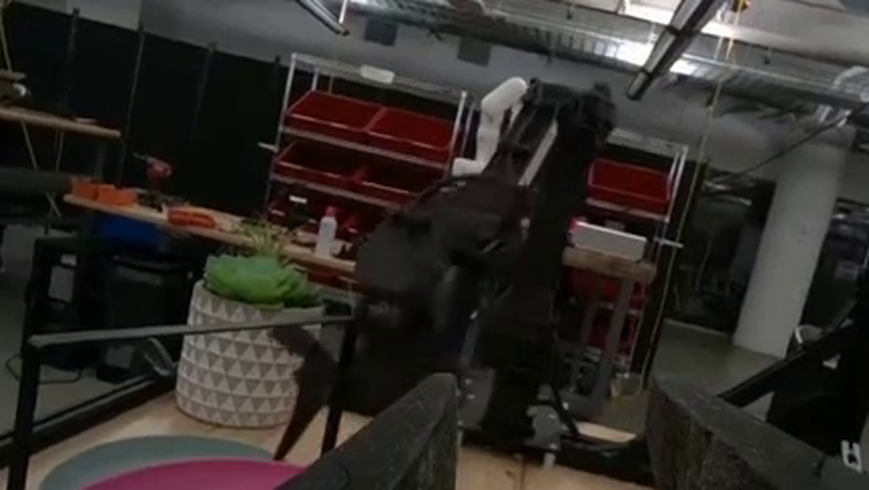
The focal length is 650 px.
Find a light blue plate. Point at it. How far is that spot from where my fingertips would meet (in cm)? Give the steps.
Where the fingertips would meet: pixel (562, 409), depth ≈ 11.0 cm
Light blue plate: pixel (133, 452), depth ≈ 51.4 cm
Forward = object depth - fingertip depth = 51.4 - 11.0 = 40.4 cm
Right of the fingertips ≈ -30.5 cm
Down from the fingertips ≈ 10.6 cm
Distance = √(forward² + right² + down²) = √(40.4² + (-30.5)² + 10.6²) = 51.7 cm
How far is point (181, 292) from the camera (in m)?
2.698
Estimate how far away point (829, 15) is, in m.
3.866
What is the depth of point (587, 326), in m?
3.129
